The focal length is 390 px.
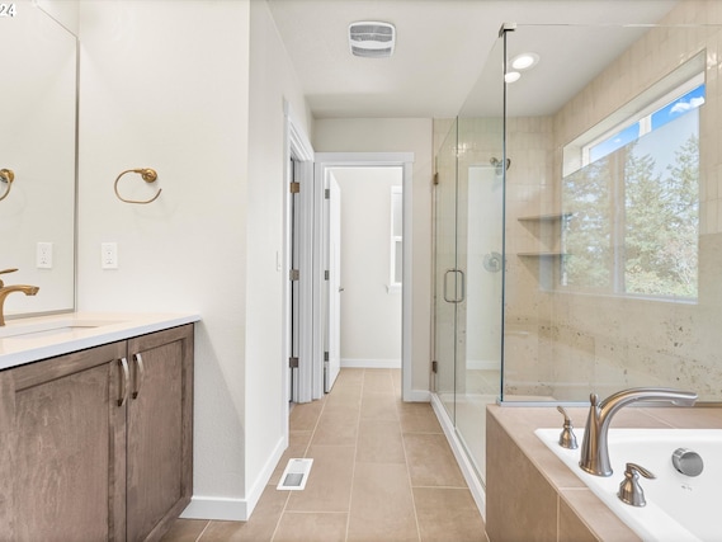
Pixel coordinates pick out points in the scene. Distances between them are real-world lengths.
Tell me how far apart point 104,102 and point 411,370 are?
2.69 meters

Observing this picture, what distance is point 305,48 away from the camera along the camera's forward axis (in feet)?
7.56

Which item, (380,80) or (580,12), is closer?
(580,12)

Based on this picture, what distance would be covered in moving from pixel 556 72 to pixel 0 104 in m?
2.64

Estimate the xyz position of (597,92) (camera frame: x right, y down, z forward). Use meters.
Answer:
(1.41, -1.07, 2.31)

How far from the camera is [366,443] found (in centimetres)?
240

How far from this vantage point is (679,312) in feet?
5.69

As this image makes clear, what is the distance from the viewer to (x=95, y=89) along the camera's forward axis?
169cm

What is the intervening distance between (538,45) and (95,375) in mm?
2315

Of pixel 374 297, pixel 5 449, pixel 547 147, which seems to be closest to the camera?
pixel 5 449

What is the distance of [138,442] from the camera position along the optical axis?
1280 mm

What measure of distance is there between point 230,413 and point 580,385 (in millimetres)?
1801

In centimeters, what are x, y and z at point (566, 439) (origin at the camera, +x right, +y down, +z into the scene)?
(62, 51, 117)

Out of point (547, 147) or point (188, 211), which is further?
point (547, 147)

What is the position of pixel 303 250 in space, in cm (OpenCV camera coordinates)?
(-45, -16, 311)

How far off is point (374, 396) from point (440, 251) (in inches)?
54.7

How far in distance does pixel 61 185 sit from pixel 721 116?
273cm

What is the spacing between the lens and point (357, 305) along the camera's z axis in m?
4.57

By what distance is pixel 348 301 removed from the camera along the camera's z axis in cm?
457

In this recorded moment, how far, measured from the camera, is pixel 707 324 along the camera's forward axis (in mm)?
1611

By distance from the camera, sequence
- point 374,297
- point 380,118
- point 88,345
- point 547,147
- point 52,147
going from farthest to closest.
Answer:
point 374,297 → point 380,118 → point 547,147 → point 52,147 → point 88,345

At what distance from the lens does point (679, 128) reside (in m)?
1.75

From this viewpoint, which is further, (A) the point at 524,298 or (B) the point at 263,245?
(A) the point at 524,298
